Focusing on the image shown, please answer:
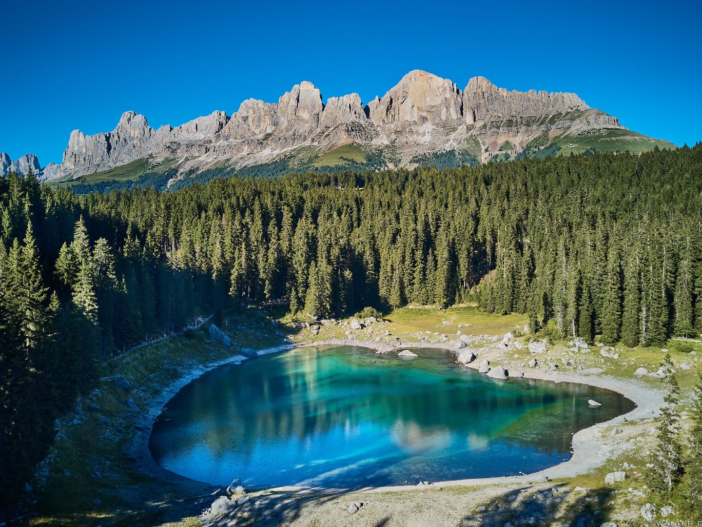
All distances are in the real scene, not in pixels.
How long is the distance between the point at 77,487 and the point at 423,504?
25.3 m

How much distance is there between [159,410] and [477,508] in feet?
136

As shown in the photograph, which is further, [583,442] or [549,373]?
[549,373]

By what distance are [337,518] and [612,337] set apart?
6173cm

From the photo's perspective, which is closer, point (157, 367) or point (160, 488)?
point (160, 488)

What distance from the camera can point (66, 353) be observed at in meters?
45.3

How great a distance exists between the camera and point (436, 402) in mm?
62479

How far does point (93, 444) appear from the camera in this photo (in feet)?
147

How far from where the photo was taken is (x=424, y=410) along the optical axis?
59846 millimetres

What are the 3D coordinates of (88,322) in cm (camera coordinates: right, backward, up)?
(-2932, -5494, -662)

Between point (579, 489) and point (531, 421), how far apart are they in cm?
2000

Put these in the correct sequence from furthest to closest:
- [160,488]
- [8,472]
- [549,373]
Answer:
[549,373], [160,488], [8,472]

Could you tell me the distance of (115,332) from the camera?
69113mm

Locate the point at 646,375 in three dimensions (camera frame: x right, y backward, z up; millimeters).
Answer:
(39376, -65847, -14917)

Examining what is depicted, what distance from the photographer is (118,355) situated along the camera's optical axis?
66682 mm

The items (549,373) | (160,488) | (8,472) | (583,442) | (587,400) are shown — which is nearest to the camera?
(8,472)

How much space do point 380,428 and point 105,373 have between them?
33403 millimetres

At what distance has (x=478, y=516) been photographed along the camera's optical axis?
105ft

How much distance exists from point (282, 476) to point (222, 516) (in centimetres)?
986

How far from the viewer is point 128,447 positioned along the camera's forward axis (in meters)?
47.3

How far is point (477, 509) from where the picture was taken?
108 feet

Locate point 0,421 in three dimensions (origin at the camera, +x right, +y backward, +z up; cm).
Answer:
(-2289, -3212, -1031)

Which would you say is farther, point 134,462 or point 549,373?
point 549,373
